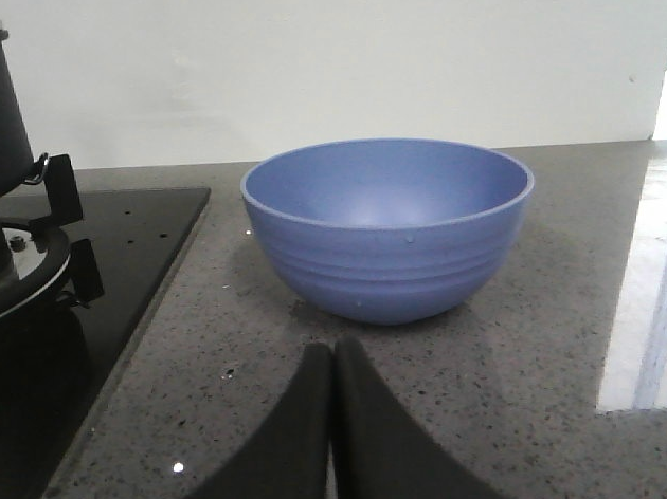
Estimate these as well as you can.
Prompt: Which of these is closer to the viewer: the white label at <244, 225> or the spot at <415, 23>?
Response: I can't find the white label in this picture.

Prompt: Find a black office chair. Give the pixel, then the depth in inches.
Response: I can't spot any black office chair.

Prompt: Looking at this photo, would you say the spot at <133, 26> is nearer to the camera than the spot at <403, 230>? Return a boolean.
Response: False

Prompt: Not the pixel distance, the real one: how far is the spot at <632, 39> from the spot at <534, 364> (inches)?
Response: Between the spot at <632, 39> and the spot at <534, 364>, the distance is 19.0 inches.

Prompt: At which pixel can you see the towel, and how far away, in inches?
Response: I don't see any towel in this image.

